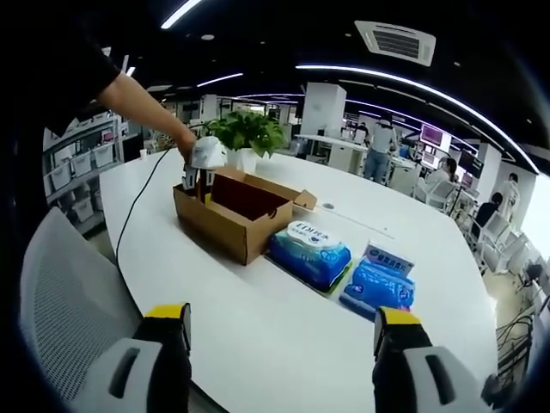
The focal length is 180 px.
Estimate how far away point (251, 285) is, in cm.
30.9
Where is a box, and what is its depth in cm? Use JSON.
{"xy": [247, 208], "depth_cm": 49.4}
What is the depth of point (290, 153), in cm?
356.3
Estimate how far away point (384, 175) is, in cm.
255.9
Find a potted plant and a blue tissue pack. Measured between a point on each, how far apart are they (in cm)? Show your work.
Potted plant: pixel (251, 135), depth ≈ 70.7 cm
Blue tissue pack: pixel (315, 257), depth ≈ 30.8 cm
Difference across the image ≈ 47.6 cm
Depth difference = 70.7 − 30.8 = 39.9 cm
Distance = √(difference across the image² + depth difference²) = √(47.6² + 39.9²) = 62.1 cm
